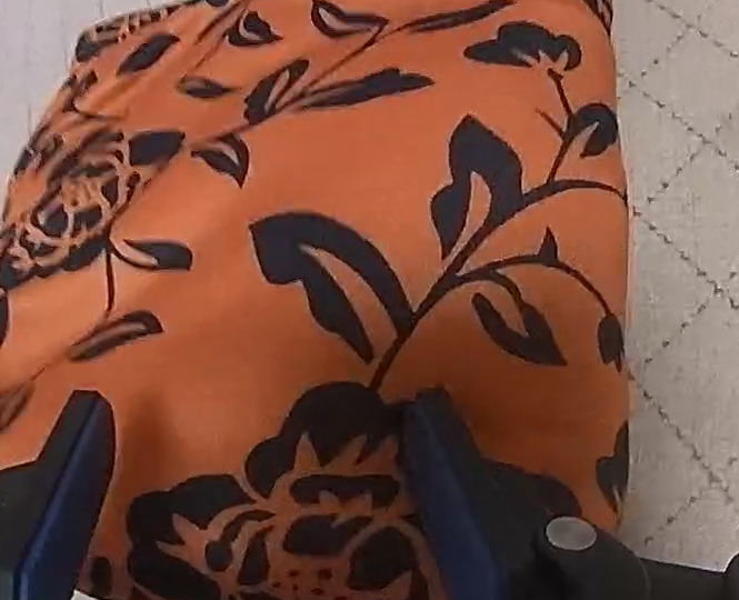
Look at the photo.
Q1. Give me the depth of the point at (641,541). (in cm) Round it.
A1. Maybe 15 centimetres.

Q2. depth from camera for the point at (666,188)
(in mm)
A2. The point at (666,188) sits about 187 millimetres away.

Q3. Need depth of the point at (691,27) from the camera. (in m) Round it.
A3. Depth: 0.21 metres.

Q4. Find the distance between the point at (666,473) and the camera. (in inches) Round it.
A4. 6 inches or so.

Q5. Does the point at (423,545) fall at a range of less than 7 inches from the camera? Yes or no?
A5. Yes.

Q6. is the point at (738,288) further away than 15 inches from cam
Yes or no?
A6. No.

